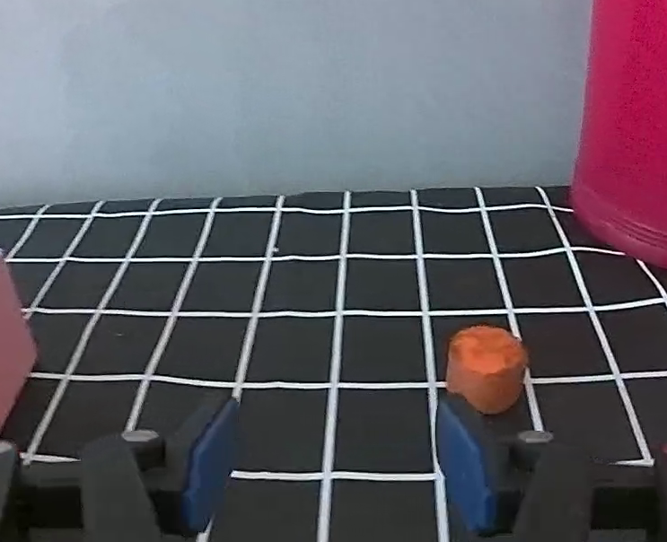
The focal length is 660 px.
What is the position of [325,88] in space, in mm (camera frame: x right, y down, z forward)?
(-5, -109, 389)

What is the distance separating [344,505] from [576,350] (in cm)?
12.2

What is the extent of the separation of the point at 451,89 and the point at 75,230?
24.0 cm

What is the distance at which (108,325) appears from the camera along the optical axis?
0.304 meters

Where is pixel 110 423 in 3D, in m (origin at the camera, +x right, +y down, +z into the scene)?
(-0.088, 0.061, 0.249)

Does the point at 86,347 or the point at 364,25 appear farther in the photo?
the point at 364,25

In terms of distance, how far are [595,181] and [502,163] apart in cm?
7.8

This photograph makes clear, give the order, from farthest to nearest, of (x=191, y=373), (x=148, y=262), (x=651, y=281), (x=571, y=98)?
(x=571, y=98)
(x=148, y=262)
(x=651, y=281)
(x=191, y=373)

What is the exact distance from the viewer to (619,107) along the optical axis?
0.308m

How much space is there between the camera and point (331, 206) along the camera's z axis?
38.7 centimetres

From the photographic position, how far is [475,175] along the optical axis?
411 mm

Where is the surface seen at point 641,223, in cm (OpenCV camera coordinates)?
(15.8, -2.3, 31.8)

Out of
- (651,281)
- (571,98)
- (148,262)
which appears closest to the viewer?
(651,281)

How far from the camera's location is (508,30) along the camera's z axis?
364 millimetres

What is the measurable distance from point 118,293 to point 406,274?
14.3 cm

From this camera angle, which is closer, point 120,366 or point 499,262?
point 120,366

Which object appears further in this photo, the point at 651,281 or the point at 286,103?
the point at 286,103

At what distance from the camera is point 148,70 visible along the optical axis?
0.388 metres

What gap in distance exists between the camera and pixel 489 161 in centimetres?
40.6

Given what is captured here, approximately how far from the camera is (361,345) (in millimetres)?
284

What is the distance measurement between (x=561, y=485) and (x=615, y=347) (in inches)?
8.41

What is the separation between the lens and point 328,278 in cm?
32.6

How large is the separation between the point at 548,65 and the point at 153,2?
0.239m
